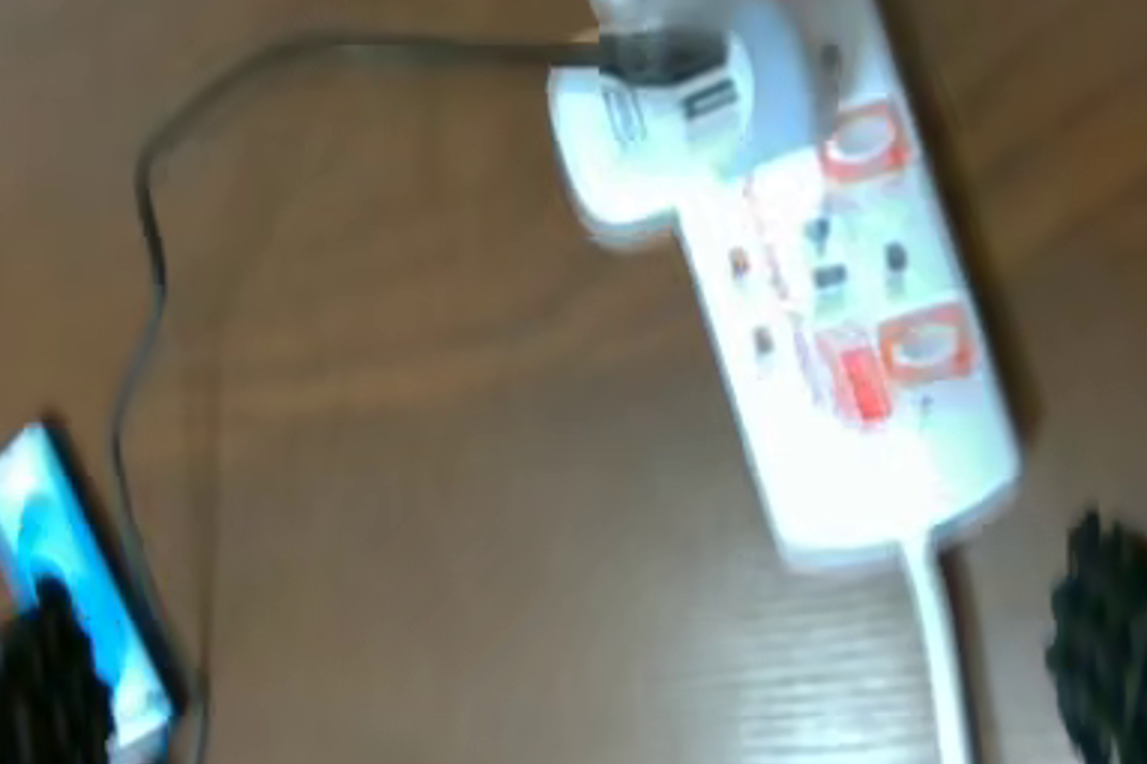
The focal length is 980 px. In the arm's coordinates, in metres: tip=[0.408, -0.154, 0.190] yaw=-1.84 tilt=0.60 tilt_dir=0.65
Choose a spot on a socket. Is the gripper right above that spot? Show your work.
Socket: at (819, 235)
Where the gripper would land: (879, 381)
Gap right in the image ≈ -0.016 m
Gap up in the image ≈ 0.038 m
Image right, in the arm's axes = (cos(yaw), sin(yaw)) = (cos(-1.84), sin(-1.84)) = (-0.266, -0.964)
Image up, in the arm's axes = (-sin(yaw), cos(yaw)) = (0.964, -0.266)
Move = gap right × image right + gap up × image up = -0.016 × (-0.266, -0.964) + 0.038 × (0.964, -0.266) = (0.041, 0.005) m
New position = tip + move = (0.408, -0.154) + (0.041, 0.005) = (0.449, -0.149) m
Length of the move = √(0.041² + 0.005²) = 0.041 m
Lined up (within 0.02 m)? 0.041 ≥ 0.02, so no
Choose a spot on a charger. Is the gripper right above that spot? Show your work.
Charger: at (777, 82)
Where the gripper would land: (879, 381)
Gap right in the image ≈ -0.017 m
Gap up in the image ≈ 0.073 m
Image right, in the arm's axes = (cos(yaw), sin(yaw)) = (cos(-1.84), sin(-1.84)) = (-0.266, -0.964)
Image up, in the arm's axes = (-sin(yaw), cos(yaw)) = (0.964, -0.266)
Move = gap right × image right + gap up × image up = -0.017 × (-0.266, -0.964) + 0.073 × (0.964, -0.266) = (0.075, -0.003) m
New position = tip + move = (0.408, -0.154) + (0.075, -0.003) = (0.483, -0.157) m
Length of the move = √(0.075² + (-0.003)²) = 0.075 m
Lined up (within 0.02 m)? 0.075 ≥ 0.02, so no
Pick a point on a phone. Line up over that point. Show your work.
Phone: at (61, 540)
Where the gripper would land: (879, 381)
Gap right in the image ≈ -0.380 m
Gap up in the image ≈ -0.113 m
Image right, in the arm's axes = (cos(yaw), sin(yaw)) = (cos(-1.84), sin(-1.84)) = (-0.266, -0.964)
Image up, in the arm's axes = (-sin(yaw), cos(yaw)) = (0.964, -0.266)
Move = gap right × image right + gap up × image up = -0.380 × (-0.266, -0.964) + (-0.113) × (0.964, -0.266) = (-0.008, 0.396) m
New position = tip + move = (0.408, -0.154) + (-0.008, 0.396) = (0.400, 0.242) m
Length of the move = √((-0.008)² + 0.396²) = 0.396 m
Lined up already (within 0.02 m)? 0.396 ≥ 0.02, so no
